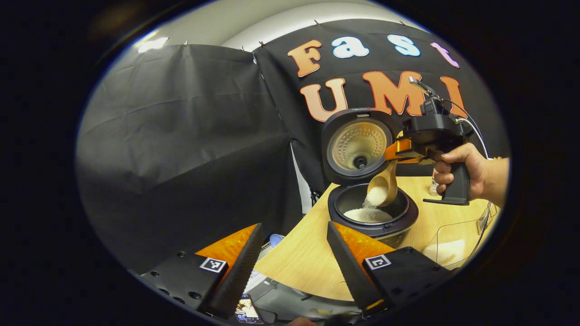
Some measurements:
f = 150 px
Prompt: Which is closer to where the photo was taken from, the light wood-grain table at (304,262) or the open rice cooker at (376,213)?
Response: The light wood-grain table

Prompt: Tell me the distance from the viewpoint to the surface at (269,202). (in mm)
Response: 972 millimetres

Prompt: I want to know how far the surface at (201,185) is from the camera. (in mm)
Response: 556 millimetres

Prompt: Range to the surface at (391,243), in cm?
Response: 21.6 centimetres

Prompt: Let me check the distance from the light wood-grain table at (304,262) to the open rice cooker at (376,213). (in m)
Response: 0.268 metres

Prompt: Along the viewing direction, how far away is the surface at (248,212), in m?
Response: 0.795 metres

